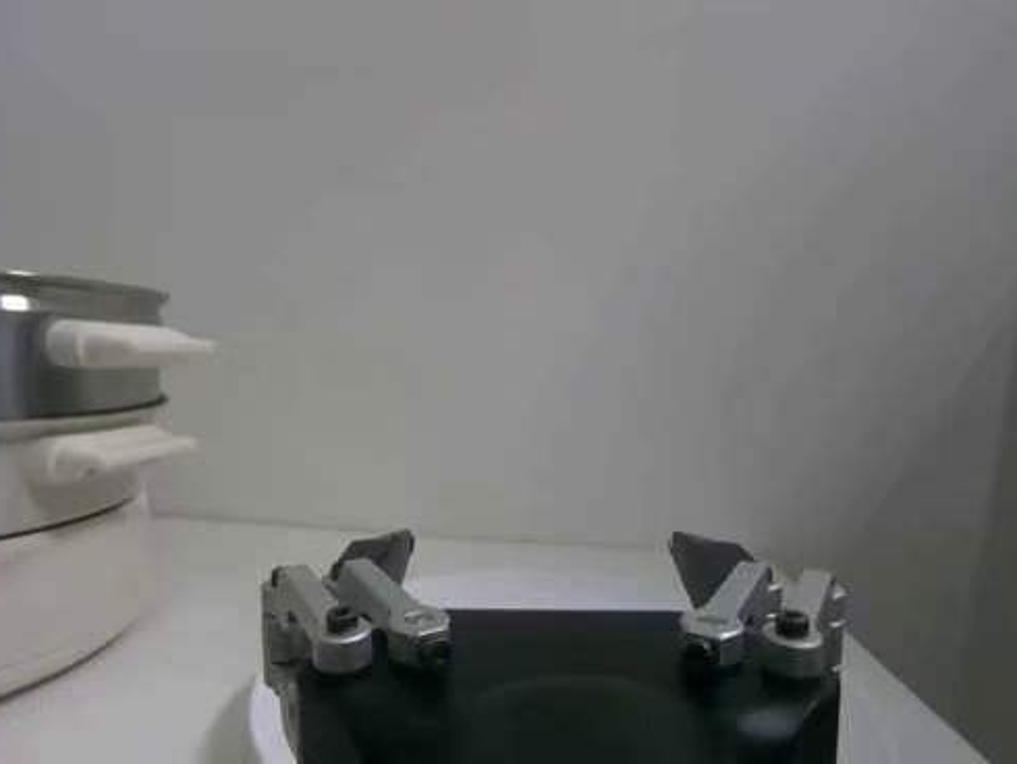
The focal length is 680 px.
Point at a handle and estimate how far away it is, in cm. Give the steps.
Position in the image: (86, 343)
Opposite edges: (46, 344), (212, 344)
Span in the image = 212 - 46 = 166 px
True span ≈ 8.6 cm
Distance from the camera = focal length * true span / span in the image = 680 * 8.6 / 166 = 35.2 cm
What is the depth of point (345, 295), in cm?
69.2
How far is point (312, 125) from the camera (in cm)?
68.5
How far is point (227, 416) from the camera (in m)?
0.699
